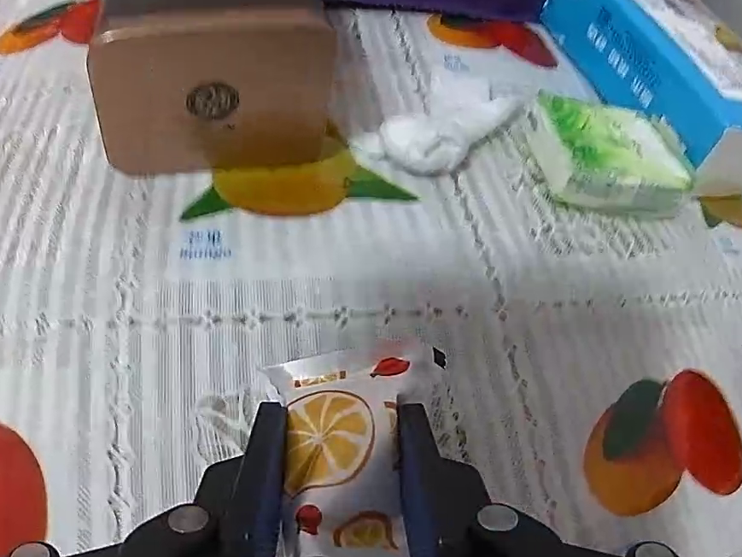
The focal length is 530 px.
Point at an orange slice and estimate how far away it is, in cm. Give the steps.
Location: (331, 430)
Opposite edges: (329, 389), (329, 486)
Apparent span = 486 - 389 = 97 px
True span ≈ 2.2 cm
Depth = focal length * true span / apparent span = 530 * 2.2 / 97 = 12.0 cm
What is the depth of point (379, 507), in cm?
10.7
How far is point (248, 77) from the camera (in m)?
0.160
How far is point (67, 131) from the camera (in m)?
0.191
